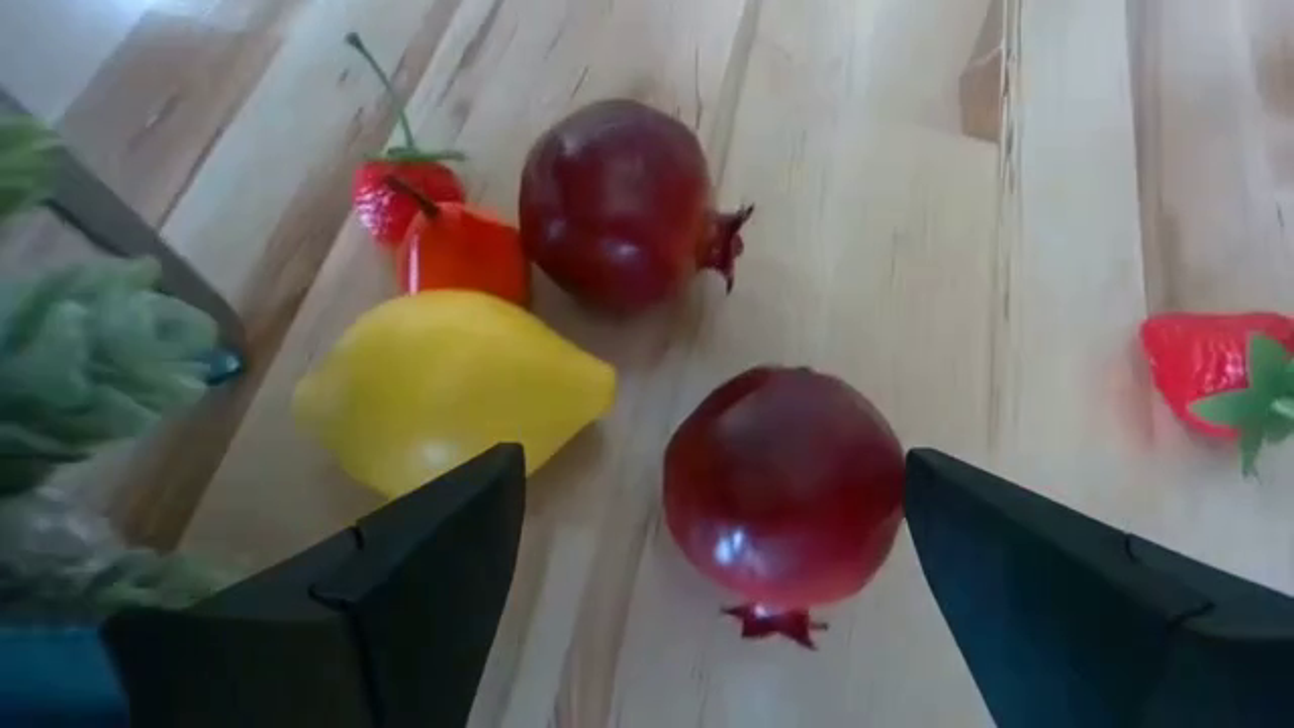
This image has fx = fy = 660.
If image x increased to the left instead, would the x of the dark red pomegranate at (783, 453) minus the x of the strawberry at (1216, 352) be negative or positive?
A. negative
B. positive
B.
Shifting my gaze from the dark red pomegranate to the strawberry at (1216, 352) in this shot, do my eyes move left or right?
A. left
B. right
B.
